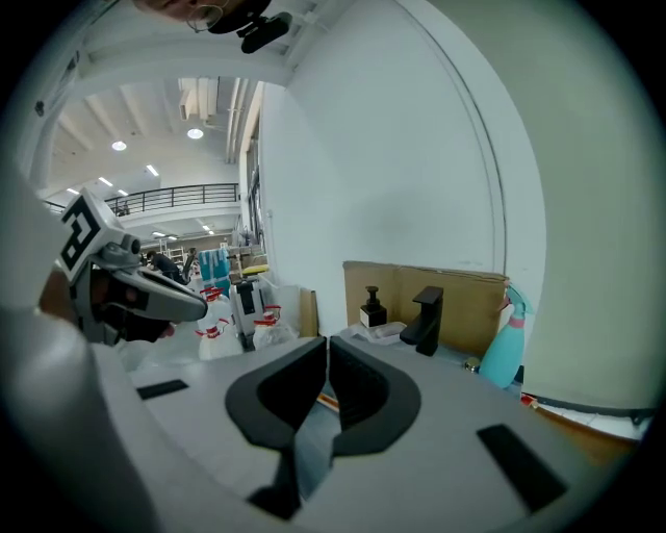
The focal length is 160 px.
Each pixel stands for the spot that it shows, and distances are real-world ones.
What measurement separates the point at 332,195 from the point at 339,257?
316 mm

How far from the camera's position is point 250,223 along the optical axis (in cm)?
449.8

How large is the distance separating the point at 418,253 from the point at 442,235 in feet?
0.295

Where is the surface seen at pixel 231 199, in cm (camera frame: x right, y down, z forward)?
(-379.7, -236.3, 508.8)

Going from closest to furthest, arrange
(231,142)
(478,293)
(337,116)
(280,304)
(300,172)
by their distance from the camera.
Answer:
(478,293), (337,116), (300,172), (280,304), (231,142)

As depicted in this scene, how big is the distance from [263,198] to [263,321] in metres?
1.697

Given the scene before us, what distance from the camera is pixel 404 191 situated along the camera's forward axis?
1.473 feet

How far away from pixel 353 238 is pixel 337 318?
472mm

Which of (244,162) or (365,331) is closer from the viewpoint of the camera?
(365,331)

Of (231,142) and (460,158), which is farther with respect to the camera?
(231,142)

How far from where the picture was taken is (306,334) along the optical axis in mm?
1164

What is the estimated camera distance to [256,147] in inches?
139.60

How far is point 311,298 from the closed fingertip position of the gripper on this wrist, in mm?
993

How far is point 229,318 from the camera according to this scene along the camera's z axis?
1.063 metres

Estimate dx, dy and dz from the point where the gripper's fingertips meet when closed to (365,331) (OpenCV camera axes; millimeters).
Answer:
(108, 158, 344)

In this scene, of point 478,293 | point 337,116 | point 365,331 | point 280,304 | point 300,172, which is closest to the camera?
point 478,293

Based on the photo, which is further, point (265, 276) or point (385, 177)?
point (265, 276)

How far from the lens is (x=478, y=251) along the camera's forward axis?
1.010 ft

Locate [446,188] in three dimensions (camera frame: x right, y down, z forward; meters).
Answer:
(0.306, -0.197, 0.345)

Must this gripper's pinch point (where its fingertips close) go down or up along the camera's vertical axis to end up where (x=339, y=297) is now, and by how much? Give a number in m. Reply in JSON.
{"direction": "down", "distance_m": 0.134}

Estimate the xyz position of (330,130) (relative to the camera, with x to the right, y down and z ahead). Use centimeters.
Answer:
(-1.2, -68.0, 67.3)

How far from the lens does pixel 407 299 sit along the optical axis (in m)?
0.469

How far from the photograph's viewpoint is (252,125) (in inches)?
127.26

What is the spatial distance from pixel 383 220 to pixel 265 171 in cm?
190.8

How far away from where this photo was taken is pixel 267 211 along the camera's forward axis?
178.0 cm

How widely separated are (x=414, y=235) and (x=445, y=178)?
0.188 metres

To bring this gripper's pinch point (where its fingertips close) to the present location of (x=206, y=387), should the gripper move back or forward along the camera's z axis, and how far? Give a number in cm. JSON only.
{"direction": "back", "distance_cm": 7.0}
